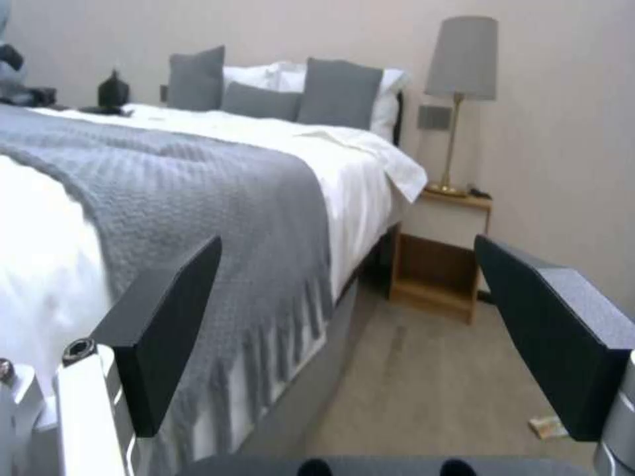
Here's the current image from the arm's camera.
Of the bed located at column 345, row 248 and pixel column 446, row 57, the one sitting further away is pixel column 446, row 57.
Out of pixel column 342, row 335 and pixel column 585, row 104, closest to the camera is pixel column 342, row 335.
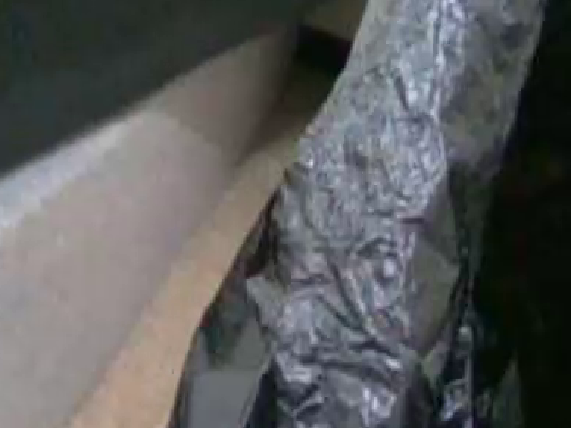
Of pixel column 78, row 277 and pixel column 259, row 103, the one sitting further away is pixel column 259, row 103.
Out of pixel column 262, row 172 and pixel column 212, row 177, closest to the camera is pixel column 212, row 177.
